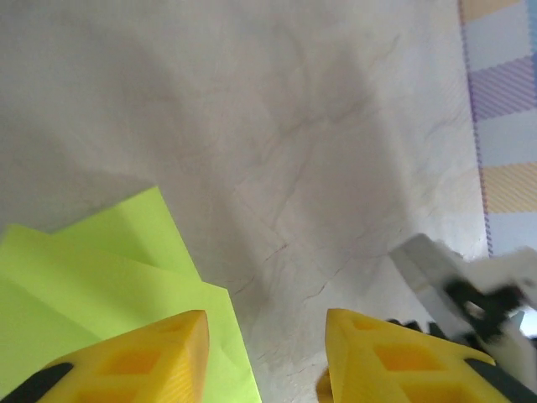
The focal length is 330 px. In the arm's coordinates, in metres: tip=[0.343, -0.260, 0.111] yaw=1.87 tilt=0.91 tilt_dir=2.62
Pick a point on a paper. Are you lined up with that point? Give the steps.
Paper: at (101, 269)
Where the gripper would land, going straight down: (134, 291)
Error right in the picture ~ -0.015 m
Error up in the picture ~ 0.011 m
Picture right, in the arm's axes = (cos(yaw), sin(yaw)) = (cos(1.87), sin(1.87)) = (-0.295, 0.956)
Picture up, in the arm's axes = (-sin(yaw), cos(yaw)) = (-0.956, -0.295)
Move = error right * picture right + error up * picture up = -0.015 * (-0.295, 0.956) + 0.011 * (-0.956, -0.295) = (-0.006, -0.018) m
Target = tip + move = (0.343, -0.260) + (-0.006, -0.018) = (0.337, -0.278) m
Distance to move = sqrt((-0.006)**2 + (-0.018)**2) = 0.019 m
Lined up (within 0.02 m)? 0.019 < 0.02, so yes
